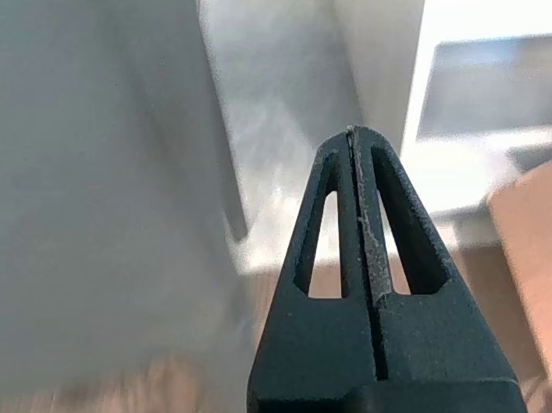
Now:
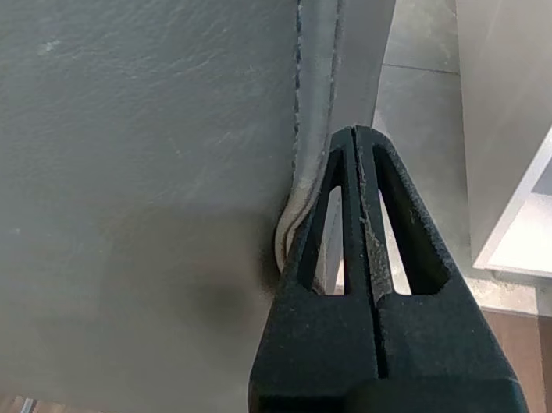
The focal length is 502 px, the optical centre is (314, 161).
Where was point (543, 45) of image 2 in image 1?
[393, 4]
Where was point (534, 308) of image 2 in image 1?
[455, 242]
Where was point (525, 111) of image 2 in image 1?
[393, 67]
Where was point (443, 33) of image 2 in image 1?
[324, 12]
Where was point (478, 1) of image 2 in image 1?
out of view
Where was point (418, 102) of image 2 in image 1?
[314, 82]
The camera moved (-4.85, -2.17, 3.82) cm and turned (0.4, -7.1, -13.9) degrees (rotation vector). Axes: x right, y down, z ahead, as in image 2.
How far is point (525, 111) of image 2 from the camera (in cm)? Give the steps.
In image 1: (393, 67)
Lens distortion: small
With the camera's turn undone = (393, 67) rotated by (-0.4, 7.1, 13.9) degrees = (478, 98)
Shift in x = 478 - 525 = -47 px
Pixels from centre = 478 - 314 = 164 px
Depth = (focal length * move right - pixels from centre * move ahead) / shift = (502 * (-4.85) - 164 * 3.82) / (-47) = (-2434.7 - 626.48) / (-47) = -3061.18 / (-47) = 65.1 cm
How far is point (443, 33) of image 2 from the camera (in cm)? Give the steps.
In image 1: (324, 12)
Lens distortion: small
With the camera's turn undone = (324, 12) rotated by (-0.4, 7.1, 13.9) degrees = (422, 28)
Shift in x = 422 - 443 = -21 px
Pixels from centre = 422 - 314 = 108 px
Depth = (focal length * move right - pixels from centre * move ahead) / shift = (502 * (-4.85) - 108 * 3.82) / (-21) = (-2434.7 - 412.56) / (-21) = -2847.26 / (-21) = 135.6 cm
